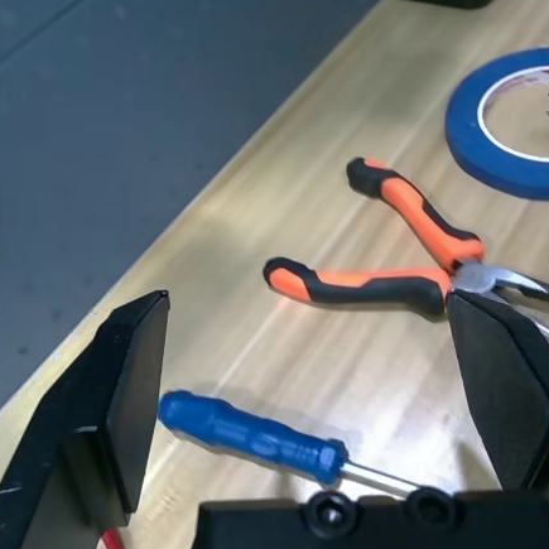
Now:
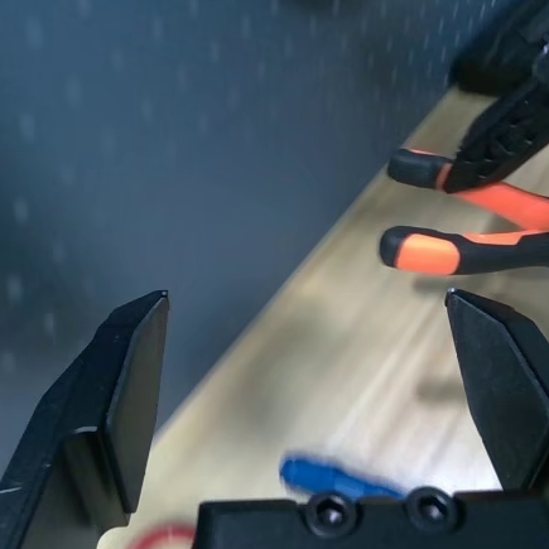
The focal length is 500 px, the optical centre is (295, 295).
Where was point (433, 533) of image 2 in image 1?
on the gripper
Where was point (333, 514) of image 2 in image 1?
on the gripper
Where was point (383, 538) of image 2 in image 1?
on the gripper
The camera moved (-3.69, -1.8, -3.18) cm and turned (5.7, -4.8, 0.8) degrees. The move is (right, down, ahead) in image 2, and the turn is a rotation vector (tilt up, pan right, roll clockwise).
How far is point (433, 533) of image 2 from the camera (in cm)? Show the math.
In image 1: it moves with the camera, so can't triangulate
Depth by eye ≈ 5.9 cm
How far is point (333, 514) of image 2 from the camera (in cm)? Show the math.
In image 1: it moves with the camera, so can't triangulate
Depth by eye ≈ 6.3 cm
